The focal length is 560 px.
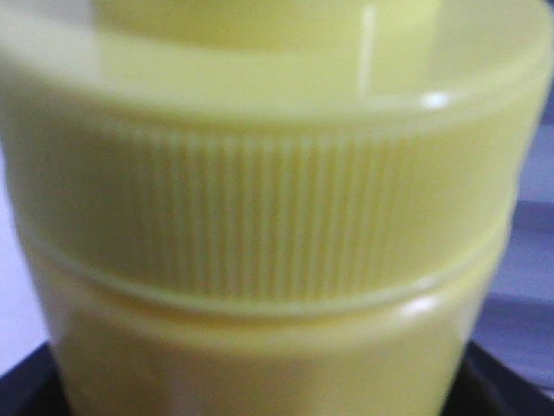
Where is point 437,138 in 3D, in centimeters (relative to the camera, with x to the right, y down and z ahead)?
(2.2, -1.0, 7.9)

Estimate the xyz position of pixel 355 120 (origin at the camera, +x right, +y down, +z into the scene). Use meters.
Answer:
(0.006, -0.007, 0.043)

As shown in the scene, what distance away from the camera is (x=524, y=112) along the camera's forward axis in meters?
0.150

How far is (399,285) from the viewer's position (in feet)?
0.164

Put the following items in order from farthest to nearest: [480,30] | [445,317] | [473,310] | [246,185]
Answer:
[480,30] → [473,310] → [445,317] → [246,185]

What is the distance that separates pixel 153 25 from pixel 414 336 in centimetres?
3.7

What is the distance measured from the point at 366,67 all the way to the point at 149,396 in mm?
36

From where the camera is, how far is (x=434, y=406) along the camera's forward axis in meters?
0.055

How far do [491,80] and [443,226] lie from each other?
4.1 centimetres

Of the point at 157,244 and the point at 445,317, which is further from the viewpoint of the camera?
the point at 445,317

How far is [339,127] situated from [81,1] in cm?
3.8

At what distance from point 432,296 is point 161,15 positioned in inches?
2.00

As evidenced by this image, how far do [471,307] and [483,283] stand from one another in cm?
2.3

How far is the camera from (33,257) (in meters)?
0.049

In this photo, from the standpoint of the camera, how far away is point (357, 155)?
4.2 cm

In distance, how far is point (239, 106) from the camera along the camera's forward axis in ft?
0.131

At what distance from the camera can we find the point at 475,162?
0.114 meters

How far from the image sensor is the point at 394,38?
7.1 centimetres

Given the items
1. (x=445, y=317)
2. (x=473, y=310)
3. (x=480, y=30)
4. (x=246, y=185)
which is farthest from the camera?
(x=480, y=30)

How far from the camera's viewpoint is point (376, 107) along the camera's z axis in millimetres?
48

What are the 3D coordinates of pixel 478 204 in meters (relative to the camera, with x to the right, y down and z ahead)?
(0.042, -0.001, 0.121)

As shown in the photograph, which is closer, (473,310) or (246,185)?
(246,185)
